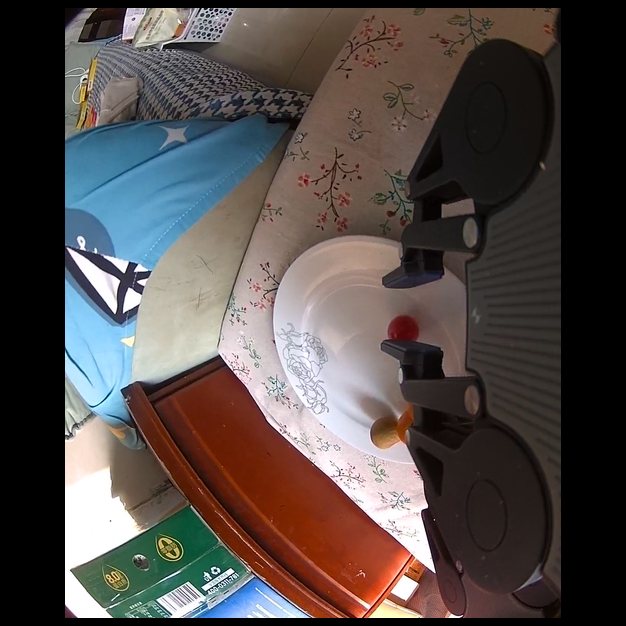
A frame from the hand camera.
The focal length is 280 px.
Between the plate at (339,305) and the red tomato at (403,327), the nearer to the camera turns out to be the red tomato.
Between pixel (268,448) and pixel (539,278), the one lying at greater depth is pixel (268,448).
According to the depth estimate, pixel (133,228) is 151mm from the camera.
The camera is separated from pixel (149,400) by 318mm.
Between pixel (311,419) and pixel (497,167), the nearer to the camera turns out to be pixel (497,167).
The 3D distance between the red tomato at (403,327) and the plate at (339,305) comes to 61mm.
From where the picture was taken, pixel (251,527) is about 268mm away.
